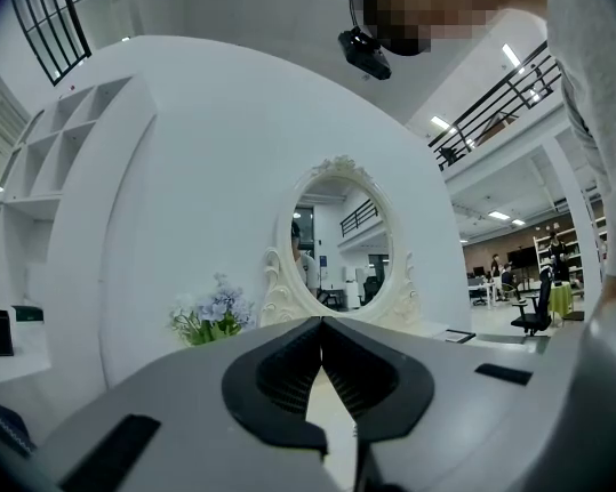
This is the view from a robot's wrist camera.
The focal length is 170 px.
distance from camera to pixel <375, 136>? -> 869 millimeters
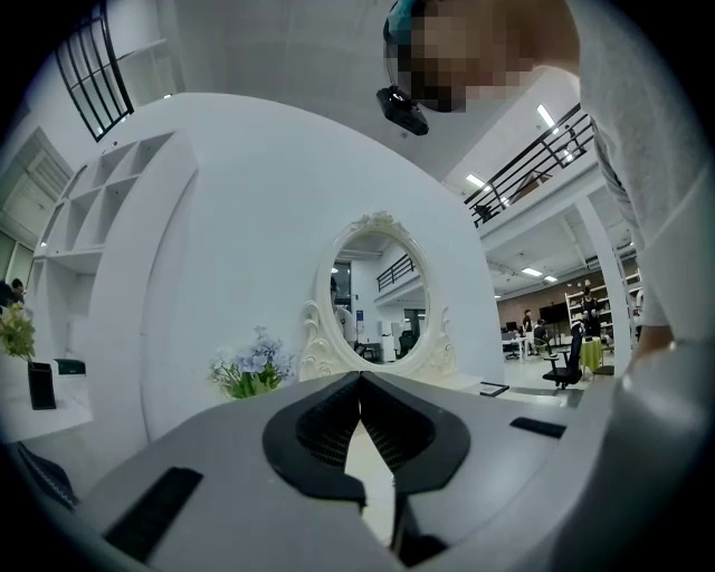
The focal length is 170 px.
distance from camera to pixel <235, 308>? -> 499 millimeters
